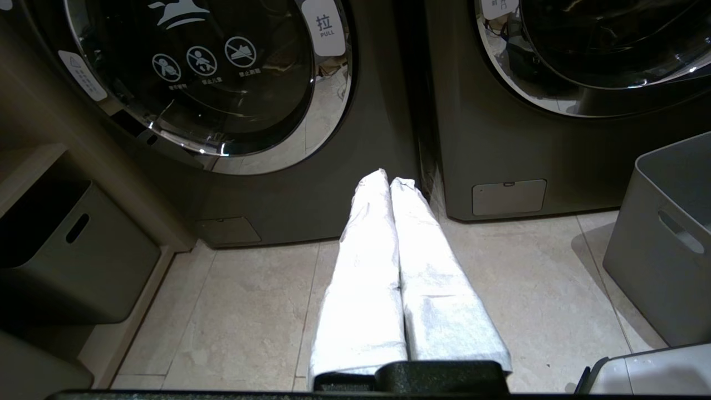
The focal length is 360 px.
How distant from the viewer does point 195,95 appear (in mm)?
704

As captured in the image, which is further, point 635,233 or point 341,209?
point 341,209

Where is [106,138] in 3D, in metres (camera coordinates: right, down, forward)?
(-0.581, -0.144, 0.849)

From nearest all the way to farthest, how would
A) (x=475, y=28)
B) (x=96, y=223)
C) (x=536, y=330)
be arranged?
(x=475, y=28) < (x=536, y=330) < (x=96, y=223)

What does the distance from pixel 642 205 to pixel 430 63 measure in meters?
0.43

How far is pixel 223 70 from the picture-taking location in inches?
25.92

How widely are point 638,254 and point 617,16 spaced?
406 millimetres

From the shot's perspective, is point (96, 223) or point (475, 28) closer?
point (475, 28)

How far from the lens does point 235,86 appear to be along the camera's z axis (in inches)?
26.75

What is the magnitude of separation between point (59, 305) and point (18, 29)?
627 millimetres

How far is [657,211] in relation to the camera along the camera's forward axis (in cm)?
56.9

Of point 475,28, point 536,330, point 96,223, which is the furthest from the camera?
point 96,223

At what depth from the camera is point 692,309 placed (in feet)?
1.88

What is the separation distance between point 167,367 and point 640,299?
1.07 metres

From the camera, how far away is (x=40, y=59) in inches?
28.10

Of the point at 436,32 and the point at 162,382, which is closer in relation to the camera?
the point at 436,32

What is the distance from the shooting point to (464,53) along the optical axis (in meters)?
0.62

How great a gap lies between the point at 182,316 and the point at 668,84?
1.20 meters

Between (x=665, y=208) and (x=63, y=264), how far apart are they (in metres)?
1.18

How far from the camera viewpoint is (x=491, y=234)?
3.034 feet

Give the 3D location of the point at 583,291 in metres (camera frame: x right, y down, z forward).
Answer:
(0.485, 0.195, 0.770)

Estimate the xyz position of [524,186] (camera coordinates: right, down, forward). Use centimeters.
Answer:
(38.5, -3.1, 83.1)

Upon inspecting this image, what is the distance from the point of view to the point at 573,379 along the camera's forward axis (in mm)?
668
